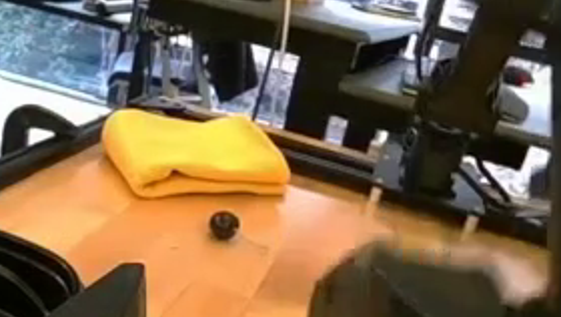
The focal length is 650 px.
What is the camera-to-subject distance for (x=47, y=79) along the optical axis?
3.293 m

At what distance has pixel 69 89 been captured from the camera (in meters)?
3.301

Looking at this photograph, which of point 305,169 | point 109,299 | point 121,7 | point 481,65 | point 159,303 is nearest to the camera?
point 109,299

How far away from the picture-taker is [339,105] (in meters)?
1.145

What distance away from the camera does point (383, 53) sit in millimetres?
1297

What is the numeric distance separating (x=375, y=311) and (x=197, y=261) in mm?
418

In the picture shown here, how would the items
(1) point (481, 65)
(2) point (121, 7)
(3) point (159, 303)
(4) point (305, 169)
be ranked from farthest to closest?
(2) point (121, 7), (4) point (305, 169), (1) point (481, 65), (3) point (159, 303)

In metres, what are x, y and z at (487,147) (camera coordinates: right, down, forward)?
(0.307, -0.015, 1.023)

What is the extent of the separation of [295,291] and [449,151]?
0.310 meters

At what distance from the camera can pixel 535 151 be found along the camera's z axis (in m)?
1.037

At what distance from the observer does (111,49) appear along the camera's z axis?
3225mm

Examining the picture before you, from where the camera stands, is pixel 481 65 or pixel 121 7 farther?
pixel 121 7

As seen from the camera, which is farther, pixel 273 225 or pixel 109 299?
pixel 273 225

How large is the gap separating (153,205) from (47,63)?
9.661 ft

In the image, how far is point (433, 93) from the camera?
68.3 centimetres

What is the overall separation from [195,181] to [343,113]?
0.553 meters

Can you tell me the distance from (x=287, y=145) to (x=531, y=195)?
0.306m

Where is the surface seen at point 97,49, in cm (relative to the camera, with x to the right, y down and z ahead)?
(-93.8, -55.5, 323.0)

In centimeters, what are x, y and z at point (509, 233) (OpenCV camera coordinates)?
(25.2, 8.5, 75.6)

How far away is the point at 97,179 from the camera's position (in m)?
0.614

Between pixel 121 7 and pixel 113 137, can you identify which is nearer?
pixel 113 137

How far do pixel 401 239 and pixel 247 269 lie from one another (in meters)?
0.208

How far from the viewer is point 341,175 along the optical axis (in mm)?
786
